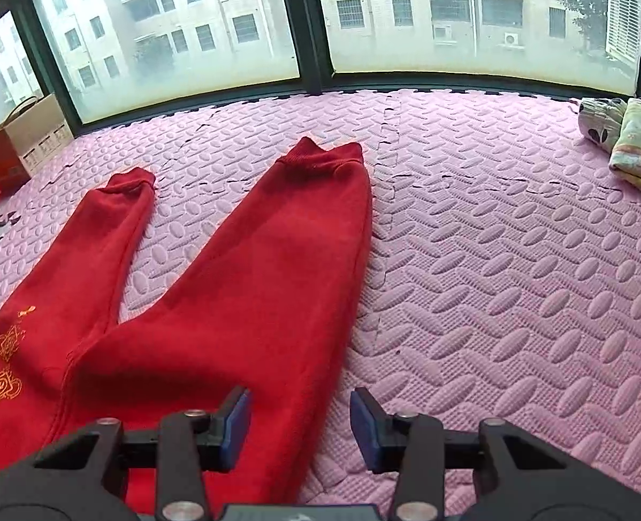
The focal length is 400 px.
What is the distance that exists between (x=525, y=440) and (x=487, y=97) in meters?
0.582

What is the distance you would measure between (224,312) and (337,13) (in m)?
0.552

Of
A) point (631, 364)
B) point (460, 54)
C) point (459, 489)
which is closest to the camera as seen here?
point (459, 489)

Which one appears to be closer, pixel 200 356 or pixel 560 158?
pixel 200 356

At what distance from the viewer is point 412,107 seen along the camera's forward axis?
522 mm

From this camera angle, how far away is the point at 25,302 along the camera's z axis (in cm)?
30.8

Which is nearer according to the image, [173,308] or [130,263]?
[173,308]

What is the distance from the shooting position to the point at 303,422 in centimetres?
18.9

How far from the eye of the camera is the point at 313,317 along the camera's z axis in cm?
24.5

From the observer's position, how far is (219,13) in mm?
602

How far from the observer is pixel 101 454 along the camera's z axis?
69 millimetres

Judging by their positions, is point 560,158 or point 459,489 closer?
point 459,489

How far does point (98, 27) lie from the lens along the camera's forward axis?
2.080ft

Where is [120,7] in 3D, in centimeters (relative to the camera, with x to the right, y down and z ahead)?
(-38.3, -51.8, 60.1)

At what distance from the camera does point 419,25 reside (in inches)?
22.07

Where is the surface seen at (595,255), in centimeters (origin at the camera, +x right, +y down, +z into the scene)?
(22.0, -1.0, 26.3)

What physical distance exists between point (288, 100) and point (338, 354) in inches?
19.92

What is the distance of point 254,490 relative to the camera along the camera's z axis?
0.160m

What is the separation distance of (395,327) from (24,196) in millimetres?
702

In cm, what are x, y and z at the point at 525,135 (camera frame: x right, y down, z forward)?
(25.2, -15.8, 42.7)

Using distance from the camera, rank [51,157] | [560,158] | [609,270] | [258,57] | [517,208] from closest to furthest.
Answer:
[609,270] → [517,208] → [560,158] → [258,57] → [51,157]

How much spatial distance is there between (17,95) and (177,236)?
0.853 metres

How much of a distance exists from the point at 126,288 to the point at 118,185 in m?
0.171
